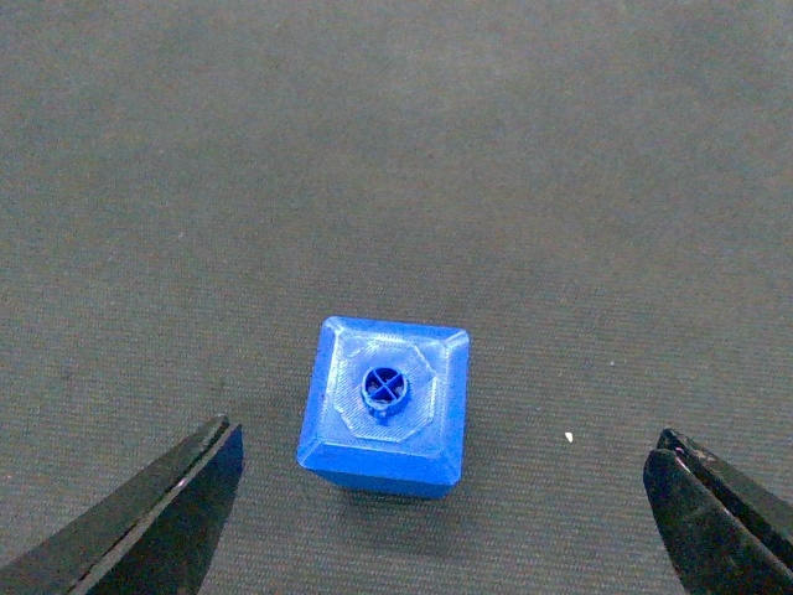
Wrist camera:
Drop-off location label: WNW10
Q1. How deep is the block at [387, 407] relative to the fingertips, in the gripper's pointing direction in centimeters?
A1. about 2.7 cm

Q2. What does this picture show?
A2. A blue plastic block-like object with a small round hub on top sits on a dark surface between two black gripper fingertips.

Q3. Sideways, where's the block at [387, 407] compared to the fingertips in centimeters?
A3. 1.3 cm left

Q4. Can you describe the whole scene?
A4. A single blue, square-shaped plastic piece with bevelled edges rests on a dark grey, fabric-like surface. Two black gripper fingers reach in from the lower left and lower right corners, and a few tiny pale specks dot the otherwise bare surface.

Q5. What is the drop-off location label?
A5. WNW10

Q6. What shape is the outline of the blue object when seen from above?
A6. Roughly square

